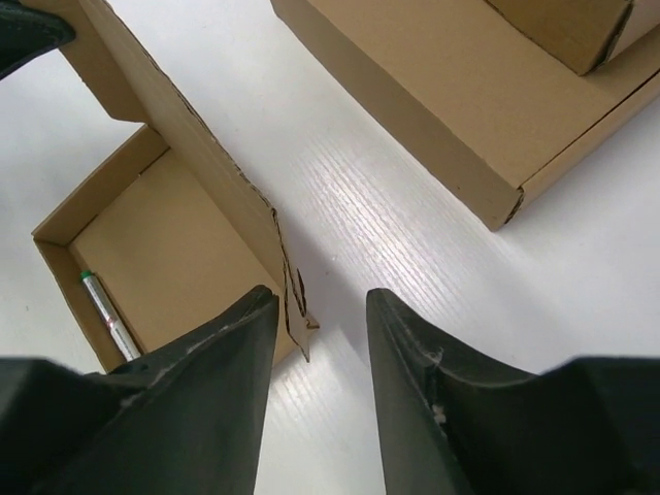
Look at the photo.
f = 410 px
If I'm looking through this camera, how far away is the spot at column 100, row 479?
The depth is 0.04 meters.

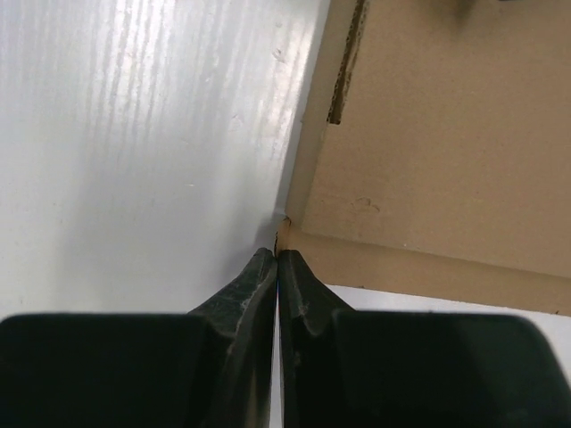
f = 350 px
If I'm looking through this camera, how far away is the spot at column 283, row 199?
The depth is 0.16 meters.

